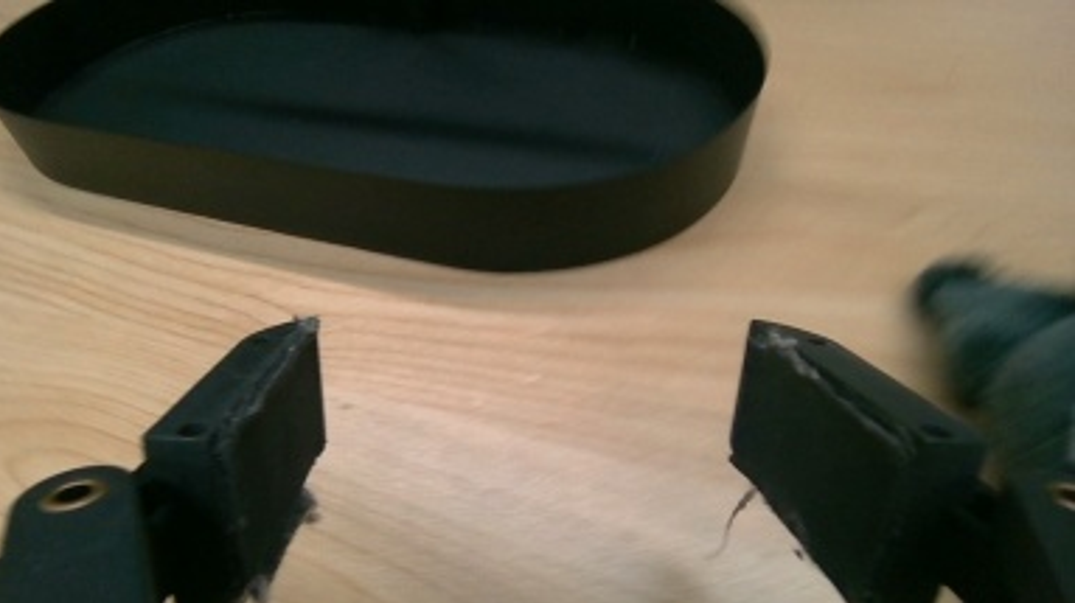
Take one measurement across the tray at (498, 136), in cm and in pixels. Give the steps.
True span ≈ 23.9 cm
Edge pixels: (15, 136), (745, 136)
Apparent span = 745 - 15 = 730 px
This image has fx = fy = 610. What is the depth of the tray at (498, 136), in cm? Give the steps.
Depth = focal length × true span / apparent span = 610 × 23.9 / 730 = 20.0 cm
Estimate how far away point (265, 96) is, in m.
0.250
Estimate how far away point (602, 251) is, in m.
0.169
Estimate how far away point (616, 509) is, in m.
0.126
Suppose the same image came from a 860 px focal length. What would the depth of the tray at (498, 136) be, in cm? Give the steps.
Depth = focal length × true span / apparent span = 860 × 23.9 / 730 = 28.2 cm
